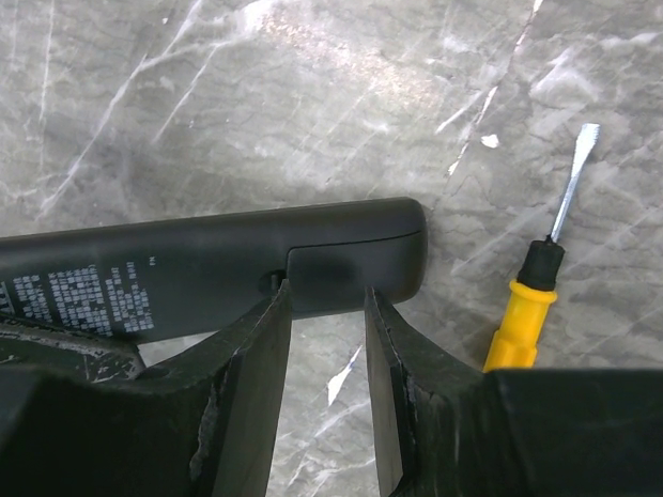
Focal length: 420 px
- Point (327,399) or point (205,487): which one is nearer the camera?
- point (205,487)
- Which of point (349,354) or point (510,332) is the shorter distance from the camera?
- point (510,332)
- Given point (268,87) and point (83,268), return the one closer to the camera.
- point (83,268)
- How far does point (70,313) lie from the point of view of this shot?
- 14.4 centimetres
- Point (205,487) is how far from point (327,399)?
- 15.6 centimetres
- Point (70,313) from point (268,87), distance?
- 12.7 centimetres
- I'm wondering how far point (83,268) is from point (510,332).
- 16.5 centimetres
